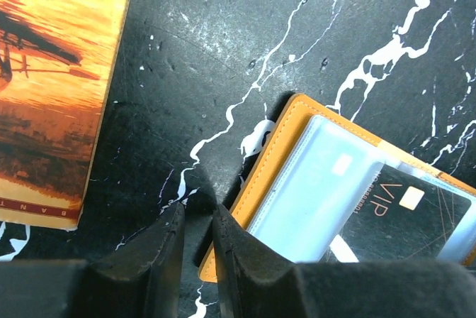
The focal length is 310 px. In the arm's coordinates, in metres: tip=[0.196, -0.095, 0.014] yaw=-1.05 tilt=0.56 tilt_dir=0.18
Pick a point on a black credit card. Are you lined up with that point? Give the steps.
Black credit card: pixel (404, 219)
Spot straight below the gripper: (196, 207)
Gap right in the image: about 0.117 m
Gap up in the image: about -0.014 m
Image right, in the arm's axes = (cos(yaw), sin(yaw)) = (cos(-1.05), sin(-1.05)) = (0.498, -0.867)
Image up, in the arm's axes = (-sin(yaw), cos(yaw)) = (0.867, 0.498)
Move = gap right * image right + gap up * image up = 0.117 * (0.498, -0.867) + (-0.014) * (0.867, 0.498) = (0.046, -0.108) m
New position = tip + move = (0.196, -0.095) + (0.046, -0.108) = (0.242, -0.203) m
Distance to move = sqrt(0.046^2 + (-0.108)^2) = 0.117 m
Lined up (within 0.02 m)? 0.117 >= 0.02, so no
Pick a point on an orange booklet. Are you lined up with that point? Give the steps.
Orange booklet: pixel (10, 58)
Spot straight below the gripper: (196, 207)
Gap right in the image: about -0.065 m
Gap up in the image: about 0.070 m
Image right, in the arm's axes = (cos(yaw), sin(yaw)) = (cos(-1.05), sin(-1.05)) = (0.498, -0.867)
Image up, in the arm's axes = (-sin(yaw), cos(yaw)) = (0.867, 0.498)
Move = gap right * image right + gap up * image up = -0.065 * (0.498, -0.867) + 0.070 * (0.867, 0.498) = (0.028, 0.091) m
New position = tip + move = (0.196, -0.095) + (0.028, 0.091) = (0.224, -0.004) m
Distance to move = sqrt(0.028^2 + 0.091^2) = 0.095 m
Lined up (within 0.02 m)? 0.095 >= 0.02, so no
